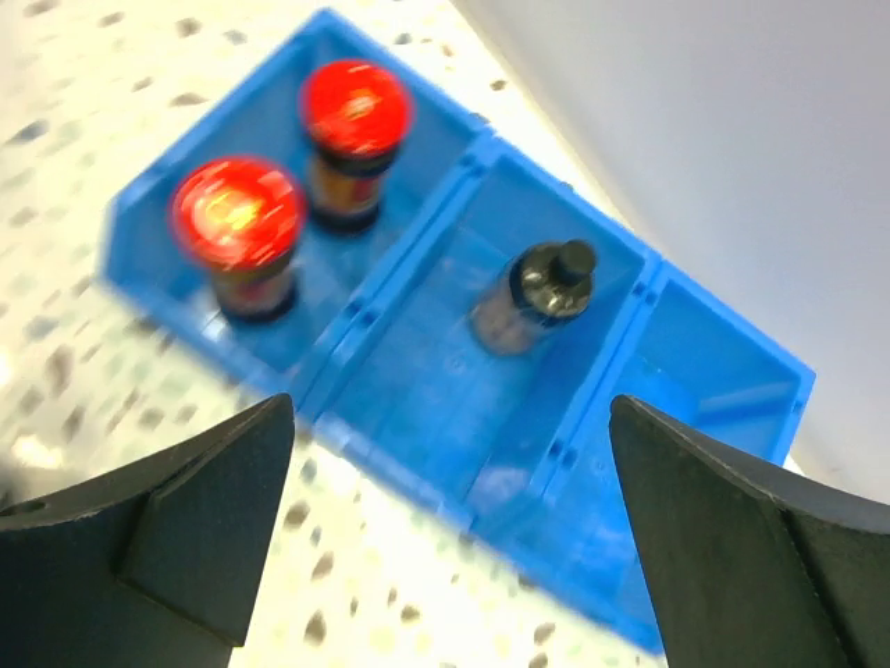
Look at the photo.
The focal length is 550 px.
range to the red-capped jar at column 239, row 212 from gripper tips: 21cm
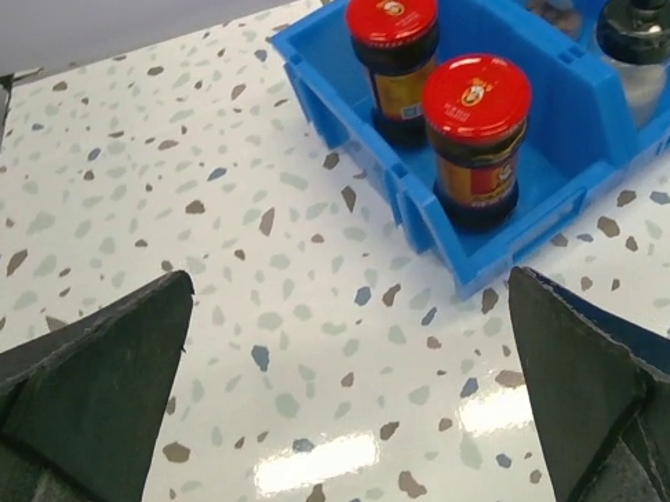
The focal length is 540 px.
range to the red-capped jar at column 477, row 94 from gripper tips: 21cm
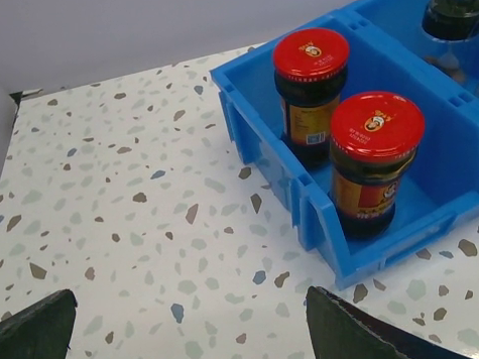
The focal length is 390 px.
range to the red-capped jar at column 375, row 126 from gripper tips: 21cm
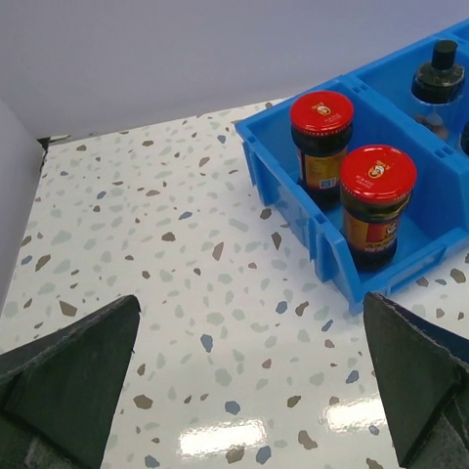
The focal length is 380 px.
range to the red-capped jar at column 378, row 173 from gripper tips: 22cm
